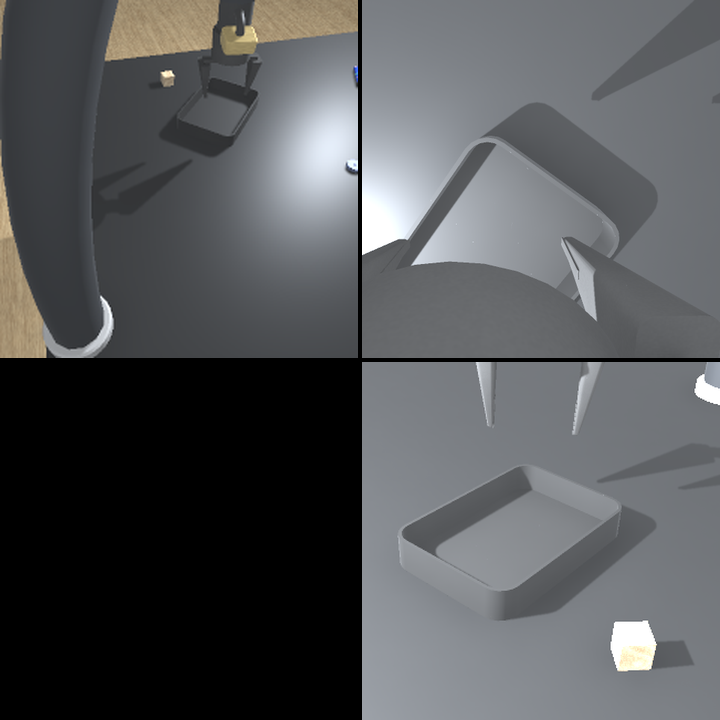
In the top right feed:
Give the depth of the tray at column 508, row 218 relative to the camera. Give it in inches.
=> 9.1 inches
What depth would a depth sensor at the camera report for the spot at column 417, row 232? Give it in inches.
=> 8.9 inches
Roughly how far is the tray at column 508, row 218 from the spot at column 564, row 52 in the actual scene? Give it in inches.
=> 5.3 inches
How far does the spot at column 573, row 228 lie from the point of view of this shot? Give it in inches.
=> 9.3 inches
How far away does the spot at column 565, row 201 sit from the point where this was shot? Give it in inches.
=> 9.1 inches
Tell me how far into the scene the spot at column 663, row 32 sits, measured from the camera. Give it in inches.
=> 8.6 inches
